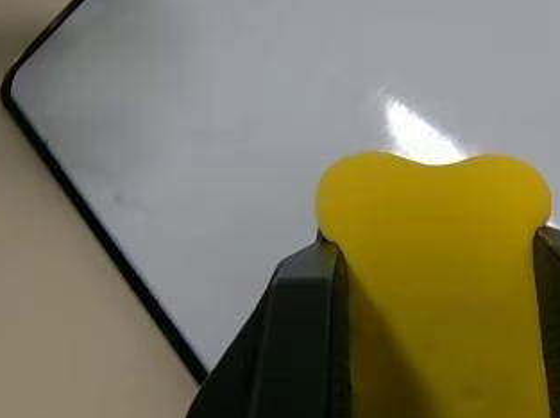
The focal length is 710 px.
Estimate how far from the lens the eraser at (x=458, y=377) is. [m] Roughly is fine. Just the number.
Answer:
0.09
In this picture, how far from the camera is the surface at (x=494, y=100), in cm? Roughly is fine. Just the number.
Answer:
18
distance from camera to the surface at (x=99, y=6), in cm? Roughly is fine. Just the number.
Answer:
26
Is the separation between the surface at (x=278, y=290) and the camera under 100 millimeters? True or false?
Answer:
True
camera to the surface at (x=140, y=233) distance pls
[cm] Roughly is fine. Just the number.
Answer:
22
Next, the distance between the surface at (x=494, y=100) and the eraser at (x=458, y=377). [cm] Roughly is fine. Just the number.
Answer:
11
